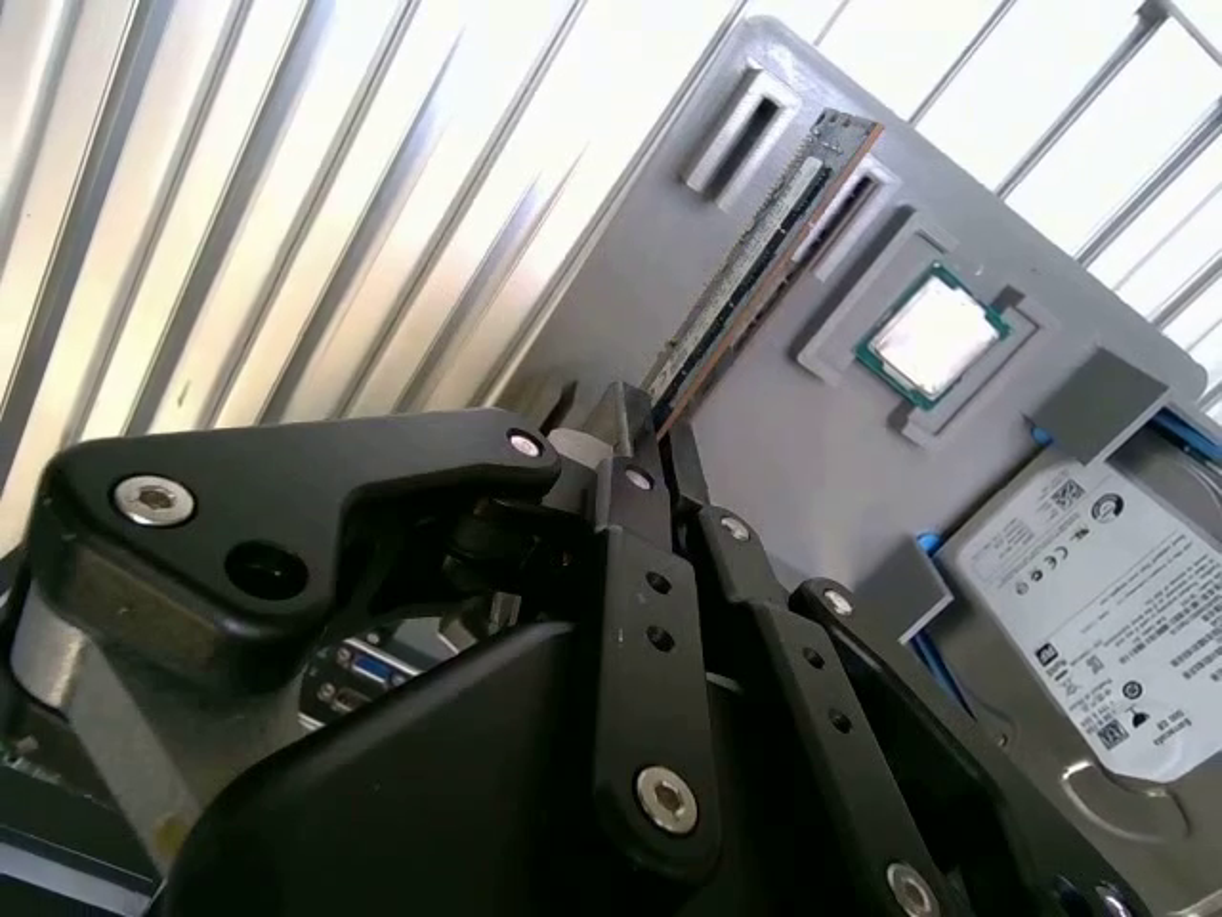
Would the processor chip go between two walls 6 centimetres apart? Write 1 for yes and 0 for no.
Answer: 1
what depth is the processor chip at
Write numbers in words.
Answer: twenty-four centimetres
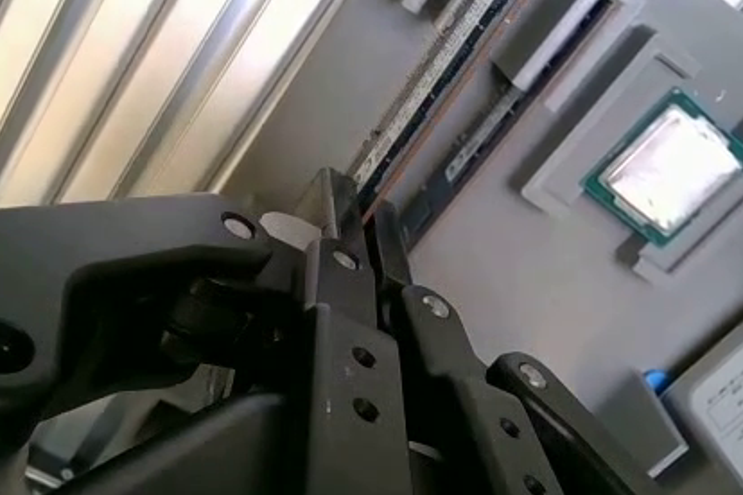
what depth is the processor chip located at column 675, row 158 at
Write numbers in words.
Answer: twenty-one centimetres
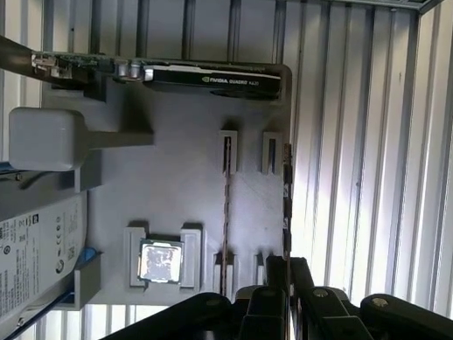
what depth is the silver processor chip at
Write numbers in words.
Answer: twenty-nine centimetres
